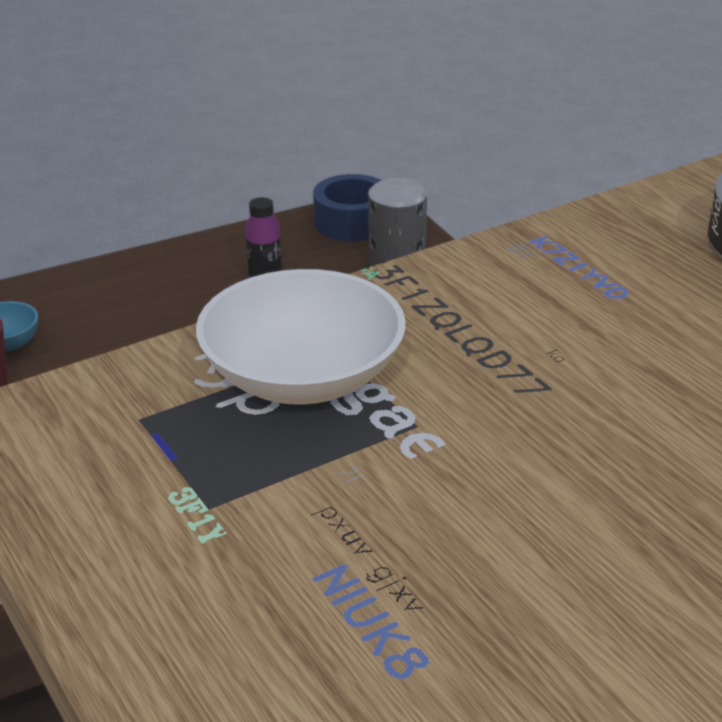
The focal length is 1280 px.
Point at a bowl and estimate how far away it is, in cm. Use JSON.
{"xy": [301, 334], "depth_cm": 58.7}
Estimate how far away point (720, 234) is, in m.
0.638
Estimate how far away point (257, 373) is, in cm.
56.3
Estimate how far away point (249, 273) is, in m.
1.630
